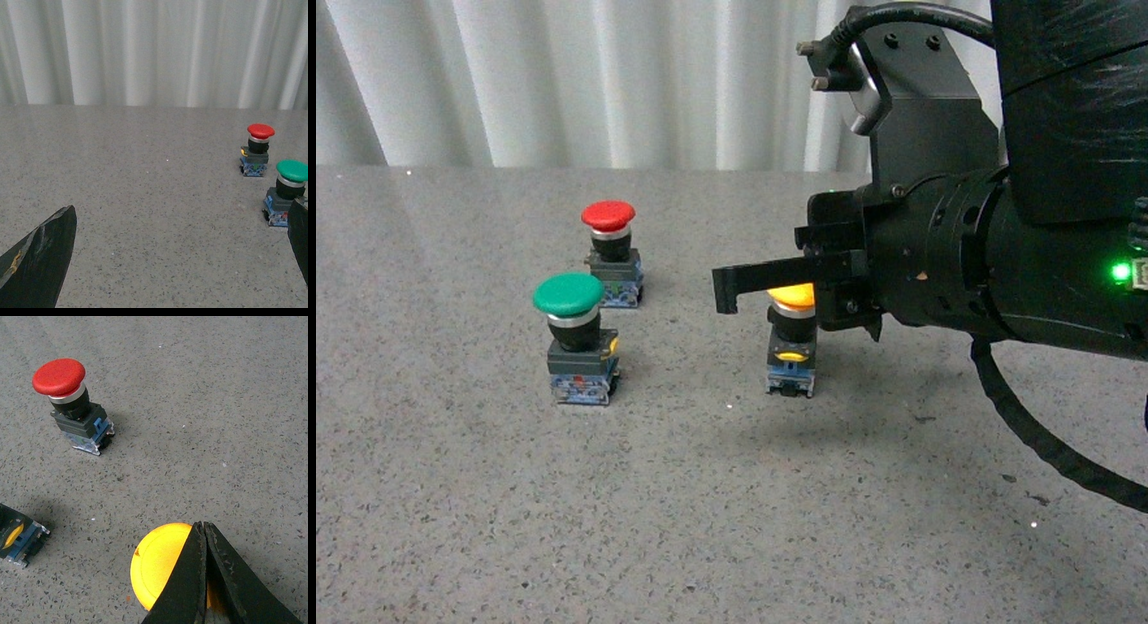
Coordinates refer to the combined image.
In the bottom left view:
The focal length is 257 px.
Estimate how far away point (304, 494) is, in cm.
19.5
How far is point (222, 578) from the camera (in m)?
0.070
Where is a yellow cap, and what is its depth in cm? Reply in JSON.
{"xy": [161, 566], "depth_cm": 10.1}
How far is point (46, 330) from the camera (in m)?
0.382
